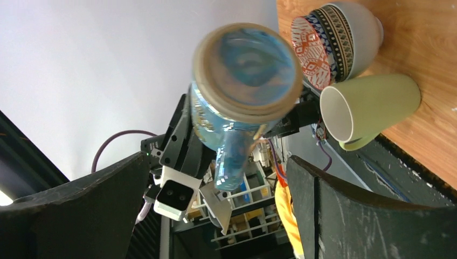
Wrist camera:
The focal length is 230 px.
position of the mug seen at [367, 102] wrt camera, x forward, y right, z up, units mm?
(282, 173, 31)
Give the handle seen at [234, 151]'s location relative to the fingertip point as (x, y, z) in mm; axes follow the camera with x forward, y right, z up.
(20, 12, 1)
